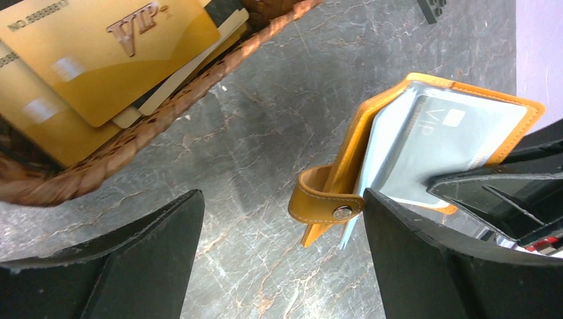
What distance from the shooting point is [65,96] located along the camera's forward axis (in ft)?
0.412

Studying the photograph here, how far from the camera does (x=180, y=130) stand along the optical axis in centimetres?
17.4

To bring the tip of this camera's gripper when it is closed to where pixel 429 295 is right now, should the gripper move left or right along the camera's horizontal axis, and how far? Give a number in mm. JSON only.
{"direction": "right", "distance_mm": 42}

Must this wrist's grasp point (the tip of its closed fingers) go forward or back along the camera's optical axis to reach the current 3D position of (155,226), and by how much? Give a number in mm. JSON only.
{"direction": "back", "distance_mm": 54}

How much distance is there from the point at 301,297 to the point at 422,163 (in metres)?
0.148

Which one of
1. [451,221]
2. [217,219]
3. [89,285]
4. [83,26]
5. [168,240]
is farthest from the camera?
[451,221]

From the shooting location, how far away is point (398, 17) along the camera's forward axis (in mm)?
300

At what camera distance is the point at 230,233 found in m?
0.199

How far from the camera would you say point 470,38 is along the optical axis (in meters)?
0.411

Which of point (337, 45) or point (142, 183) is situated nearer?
point (142, 183)

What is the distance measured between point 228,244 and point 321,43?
0.175 m

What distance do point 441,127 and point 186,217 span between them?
6.09 inches

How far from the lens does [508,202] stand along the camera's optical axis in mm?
199

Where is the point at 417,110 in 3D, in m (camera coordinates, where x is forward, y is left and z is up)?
(0.170, -0.078, 0.029)

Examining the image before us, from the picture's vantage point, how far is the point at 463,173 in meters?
0.198

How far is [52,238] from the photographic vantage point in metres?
0.140

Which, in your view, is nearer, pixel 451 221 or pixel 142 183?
pixel 142 183

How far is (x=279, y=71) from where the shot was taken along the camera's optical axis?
21.4 centimetres

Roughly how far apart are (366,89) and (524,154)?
0.135 m

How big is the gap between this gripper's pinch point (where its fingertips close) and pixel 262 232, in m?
0.077

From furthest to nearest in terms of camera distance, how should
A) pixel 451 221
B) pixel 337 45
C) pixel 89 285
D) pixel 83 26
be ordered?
pixel 451 221
pixel 337 45
pixel 83 26
pixel 89 285

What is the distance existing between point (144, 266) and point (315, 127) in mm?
178

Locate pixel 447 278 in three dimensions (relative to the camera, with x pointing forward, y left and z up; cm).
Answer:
(7.1, -4.0, -2.9)

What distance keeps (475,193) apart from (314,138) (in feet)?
0.407

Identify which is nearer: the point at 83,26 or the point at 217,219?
the point at 83,26

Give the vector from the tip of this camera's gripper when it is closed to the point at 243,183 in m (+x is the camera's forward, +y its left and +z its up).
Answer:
(0.053, 0.028, 0.003)

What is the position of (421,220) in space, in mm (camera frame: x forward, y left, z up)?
(99, -47, -21)
